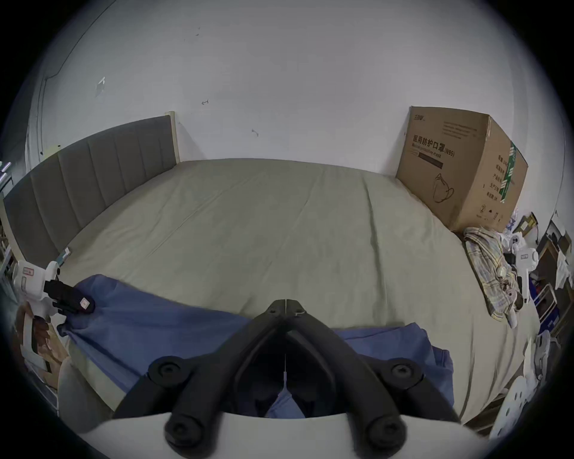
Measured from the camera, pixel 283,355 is 7.0cm away.
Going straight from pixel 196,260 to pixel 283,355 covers 29.5cm.
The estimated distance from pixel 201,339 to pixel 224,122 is 108.2cm.
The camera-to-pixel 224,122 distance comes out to 85.9cm.
